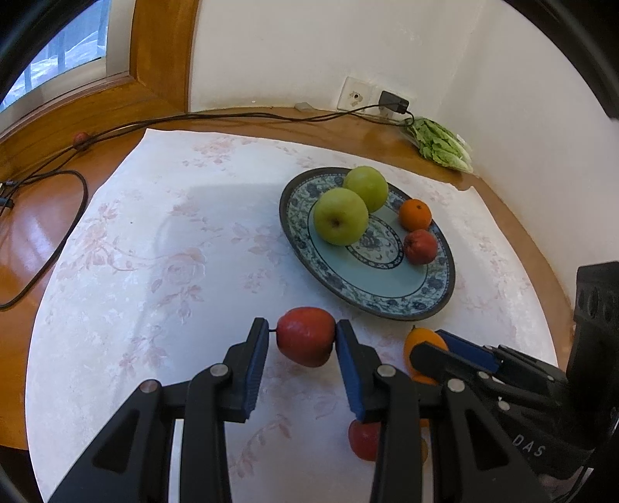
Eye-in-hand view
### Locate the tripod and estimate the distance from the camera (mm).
I'd need a view that shows the tripod, and this one doesn't.

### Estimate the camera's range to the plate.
The depth is 164 mm.

